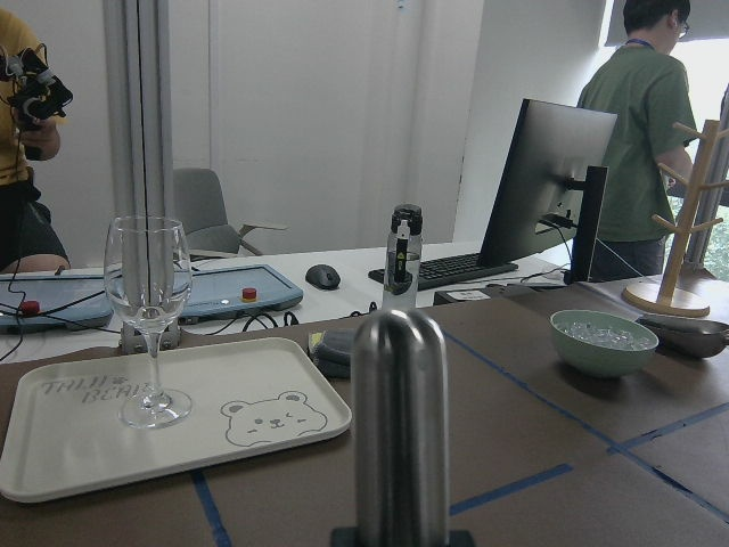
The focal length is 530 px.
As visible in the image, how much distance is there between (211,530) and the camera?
0.400 metres

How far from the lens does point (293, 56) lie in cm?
253.9

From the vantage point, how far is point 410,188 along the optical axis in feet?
8.708

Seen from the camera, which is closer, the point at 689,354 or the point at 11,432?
the point at 11,432

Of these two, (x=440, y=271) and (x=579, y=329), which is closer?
(x=579, y=329)

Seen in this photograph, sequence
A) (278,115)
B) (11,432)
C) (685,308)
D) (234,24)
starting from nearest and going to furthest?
(11,432), (685,308), (234,24), (278,115)

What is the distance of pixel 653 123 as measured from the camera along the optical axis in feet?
5.045

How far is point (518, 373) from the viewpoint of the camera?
2.254ft

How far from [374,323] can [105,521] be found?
1.276 ft

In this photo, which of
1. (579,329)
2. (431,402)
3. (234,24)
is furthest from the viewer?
(234,24)

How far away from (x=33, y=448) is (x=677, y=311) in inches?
39.10

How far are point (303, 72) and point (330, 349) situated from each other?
87.81 inches

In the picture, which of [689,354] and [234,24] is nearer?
[689,354]

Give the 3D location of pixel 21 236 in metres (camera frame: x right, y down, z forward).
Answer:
(-0.873, -0.102, 1.341)

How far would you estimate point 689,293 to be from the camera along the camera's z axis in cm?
104.5

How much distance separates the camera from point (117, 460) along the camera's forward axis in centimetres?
46.4

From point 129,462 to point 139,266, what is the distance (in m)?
0.172

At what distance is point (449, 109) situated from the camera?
2377 mm

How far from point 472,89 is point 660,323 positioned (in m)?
1.662

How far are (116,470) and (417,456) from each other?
429 mm

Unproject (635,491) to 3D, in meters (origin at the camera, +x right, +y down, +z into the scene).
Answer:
(0.245, 0.195, 0.479)

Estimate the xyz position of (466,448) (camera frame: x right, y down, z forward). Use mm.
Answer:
(100, 170, 523)

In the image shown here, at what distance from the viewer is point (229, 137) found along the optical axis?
254.4 centimetres
